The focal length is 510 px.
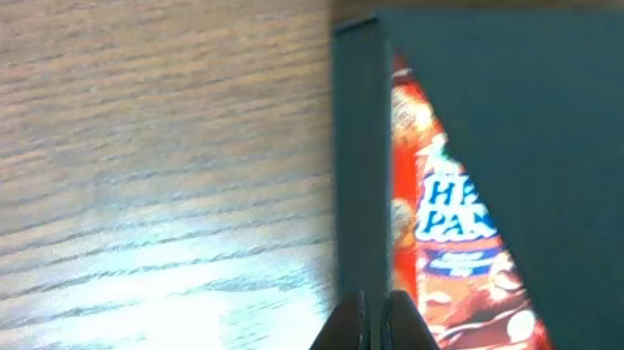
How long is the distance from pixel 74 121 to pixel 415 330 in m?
0.210

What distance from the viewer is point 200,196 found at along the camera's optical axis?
255 millimetres

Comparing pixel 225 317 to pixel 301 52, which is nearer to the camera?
pixel 301 52

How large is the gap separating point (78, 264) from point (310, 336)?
0.119 meters

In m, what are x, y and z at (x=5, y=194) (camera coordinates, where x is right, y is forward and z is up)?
(-0.135, 0.243, -0.008)

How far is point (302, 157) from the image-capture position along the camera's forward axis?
0.848 feet

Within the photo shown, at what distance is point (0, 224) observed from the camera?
245 millimetres

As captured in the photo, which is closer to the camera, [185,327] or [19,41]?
[19,41]

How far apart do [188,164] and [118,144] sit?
0.106 ft

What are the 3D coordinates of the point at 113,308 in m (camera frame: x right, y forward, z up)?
(-0.094, 0.260, -0.063)

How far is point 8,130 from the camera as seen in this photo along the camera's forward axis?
0.238m

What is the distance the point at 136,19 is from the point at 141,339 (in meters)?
0.154

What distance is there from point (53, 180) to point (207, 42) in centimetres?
9.3

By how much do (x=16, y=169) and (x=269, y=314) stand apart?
0.136 meters

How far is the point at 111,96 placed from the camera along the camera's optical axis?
9.47 inches

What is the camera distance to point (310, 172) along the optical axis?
26.0 cm

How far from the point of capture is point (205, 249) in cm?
26.1

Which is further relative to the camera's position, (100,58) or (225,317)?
(225,317)

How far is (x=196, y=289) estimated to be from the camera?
264 millimetres

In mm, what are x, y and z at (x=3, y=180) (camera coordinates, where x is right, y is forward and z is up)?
(-135, 242, -2)

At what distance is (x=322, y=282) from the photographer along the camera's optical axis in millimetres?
272
